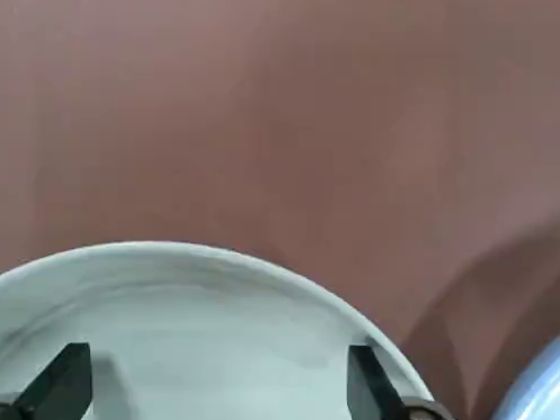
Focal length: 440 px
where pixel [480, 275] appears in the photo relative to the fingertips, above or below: above
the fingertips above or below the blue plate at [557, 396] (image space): above
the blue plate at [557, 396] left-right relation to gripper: right
